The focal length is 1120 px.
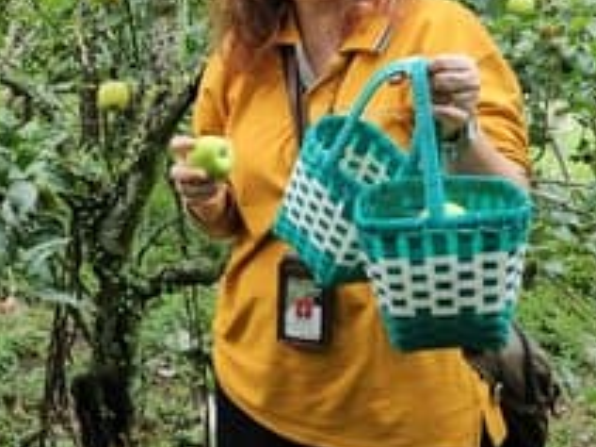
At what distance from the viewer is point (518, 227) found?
50.4 inches

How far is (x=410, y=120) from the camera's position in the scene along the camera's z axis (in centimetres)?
157

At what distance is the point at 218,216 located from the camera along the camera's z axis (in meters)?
1.76

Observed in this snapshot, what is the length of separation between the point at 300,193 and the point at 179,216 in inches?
53.0

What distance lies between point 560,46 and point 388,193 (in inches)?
54.5

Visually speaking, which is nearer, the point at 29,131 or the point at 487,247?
the point at 487,247

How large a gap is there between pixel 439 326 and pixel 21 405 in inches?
113

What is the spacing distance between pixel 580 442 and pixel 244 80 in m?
2.89

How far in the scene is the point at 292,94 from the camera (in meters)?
1.72

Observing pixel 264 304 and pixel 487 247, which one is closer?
pixel 487 247

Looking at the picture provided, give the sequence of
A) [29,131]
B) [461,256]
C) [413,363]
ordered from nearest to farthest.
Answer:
[461,256]
[413,363]
[29,131]

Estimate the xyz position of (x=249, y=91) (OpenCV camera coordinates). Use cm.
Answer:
(-8, -21, 179)

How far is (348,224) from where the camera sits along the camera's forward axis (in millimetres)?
1402

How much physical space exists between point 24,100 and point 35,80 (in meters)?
0.07

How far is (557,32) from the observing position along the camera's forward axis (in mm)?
2605

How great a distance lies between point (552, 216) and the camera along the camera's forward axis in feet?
7.87

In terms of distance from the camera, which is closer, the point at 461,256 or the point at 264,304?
the point at 461,256

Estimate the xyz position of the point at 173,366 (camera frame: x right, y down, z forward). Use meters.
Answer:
(-0.48, 0.55, 4.37)

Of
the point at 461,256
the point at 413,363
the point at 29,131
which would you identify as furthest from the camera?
the point at 29,131

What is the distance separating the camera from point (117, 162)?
2468mm

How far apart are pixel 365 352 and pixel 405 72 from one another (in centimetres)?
42

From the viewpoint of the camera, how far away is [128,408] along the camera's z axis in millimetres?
2765

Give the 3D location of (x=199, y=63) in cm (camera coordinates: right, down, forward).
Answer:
(-21, -34, 237)
